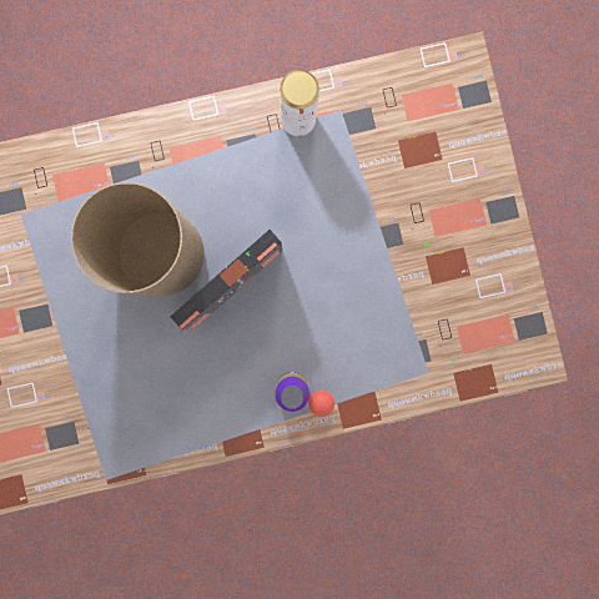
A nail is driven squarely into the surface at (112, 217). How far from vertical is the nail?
89°

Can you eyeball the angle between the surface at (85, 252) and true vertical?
0°

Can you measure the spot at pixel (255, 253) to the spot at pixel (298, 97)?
8.5 in

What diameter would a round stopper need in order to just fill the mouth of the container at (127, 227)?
5.2 in

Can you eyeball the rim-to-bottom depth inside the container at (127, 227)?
7.6 in

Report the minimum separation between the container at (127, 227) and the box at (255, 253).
1.2 in

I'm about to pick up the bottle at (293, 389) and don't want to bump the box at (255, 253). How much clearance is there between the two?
5.6 in

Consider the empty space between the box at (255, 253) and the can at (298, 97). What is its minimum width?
6.4 in

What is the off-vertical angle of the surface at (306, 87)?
90°

